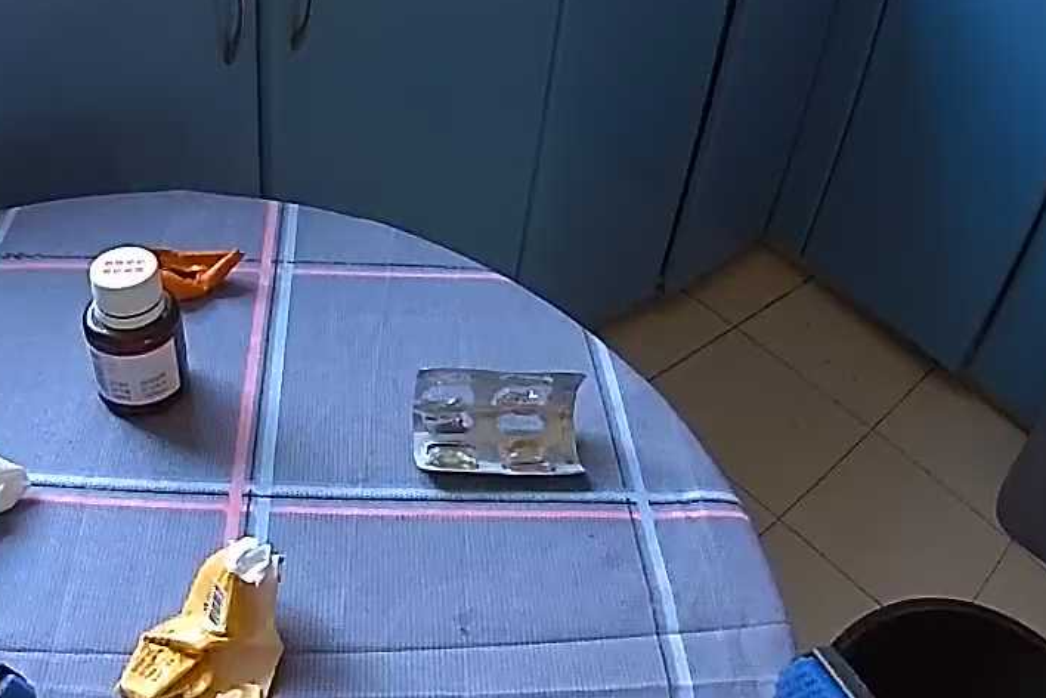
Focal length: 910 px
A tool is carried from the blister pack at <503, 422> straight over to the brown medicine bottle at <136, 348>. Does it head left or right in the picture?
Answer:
left
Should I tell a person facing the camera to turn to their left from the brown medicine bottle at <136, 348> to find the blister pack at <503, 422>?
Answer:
yes
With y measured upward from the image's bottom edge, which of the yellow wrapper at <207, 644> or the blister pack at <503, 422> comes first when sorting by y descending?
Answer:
the blister pack
